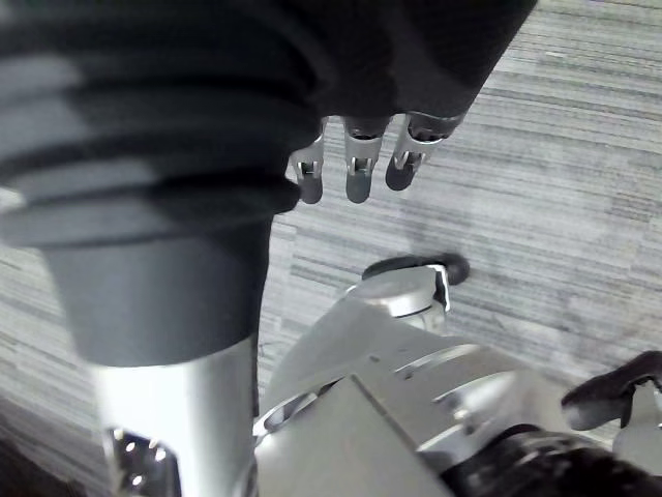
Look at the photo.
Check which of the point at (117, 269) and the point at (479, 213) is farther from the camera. the point at (479, 213)
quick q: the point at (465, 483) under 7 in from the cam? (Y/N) Y
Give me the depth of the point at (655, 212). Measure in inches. 18.2 in
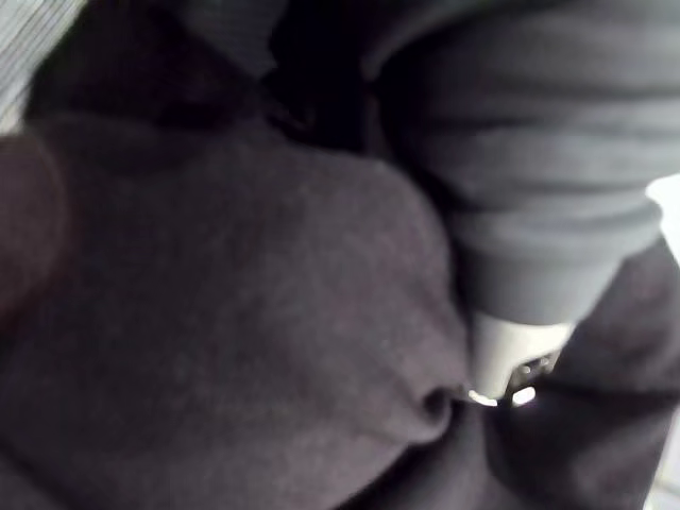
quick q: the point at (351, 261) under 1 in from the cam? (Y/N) N
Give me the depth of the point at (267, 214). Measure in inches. 2.0 in
